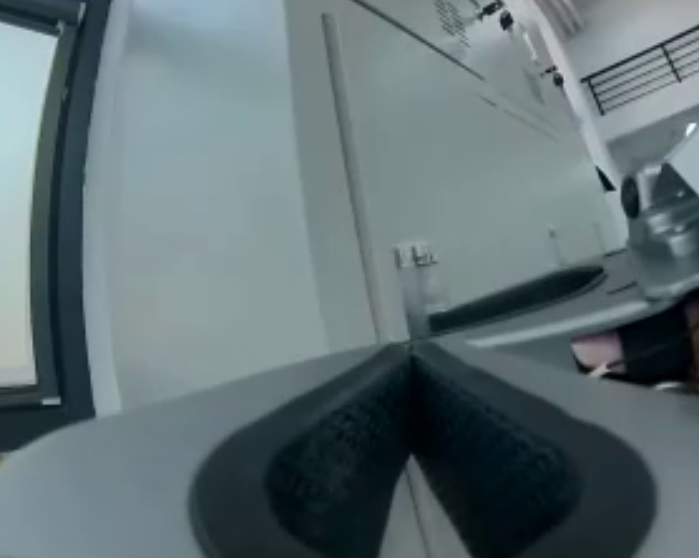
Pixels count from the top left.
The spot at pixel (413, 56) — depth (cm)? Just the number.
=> 25.6
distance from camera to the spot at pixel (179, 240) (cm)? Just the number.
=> 27.0
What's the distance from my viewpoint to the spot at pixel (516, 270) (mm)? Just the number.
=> 308
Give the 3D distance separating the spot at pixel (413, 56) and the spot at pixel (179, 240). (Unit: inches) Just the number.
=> 8.9
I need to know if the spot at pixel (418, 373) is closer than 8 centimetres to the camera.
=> No
